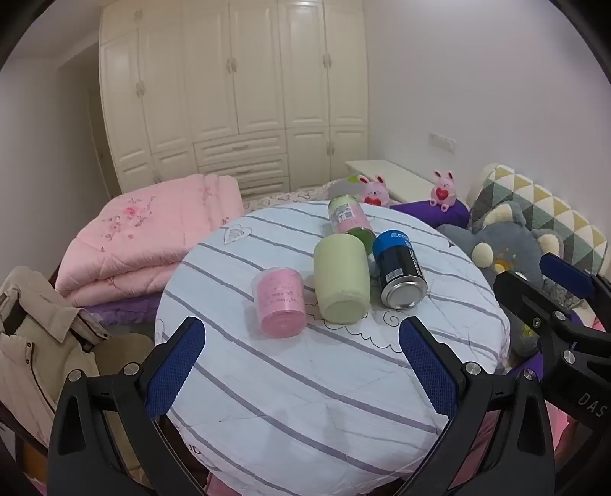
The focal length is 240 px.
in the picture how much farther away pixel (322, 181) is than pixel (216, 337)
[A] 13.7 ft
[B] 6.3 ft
B
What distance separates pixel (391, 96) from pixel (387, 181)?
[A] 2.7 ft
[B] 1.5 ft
A
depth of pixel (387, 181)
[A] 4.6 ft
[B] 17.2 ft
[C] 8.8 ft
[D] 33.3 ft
A
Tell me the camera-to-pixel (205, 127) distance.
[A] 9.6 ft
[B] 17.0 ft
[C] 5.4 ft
C
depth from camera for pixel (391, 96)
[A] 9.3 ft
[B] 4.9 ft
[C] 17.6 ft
B
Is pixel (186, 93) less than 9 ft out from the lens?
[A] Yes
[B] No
A
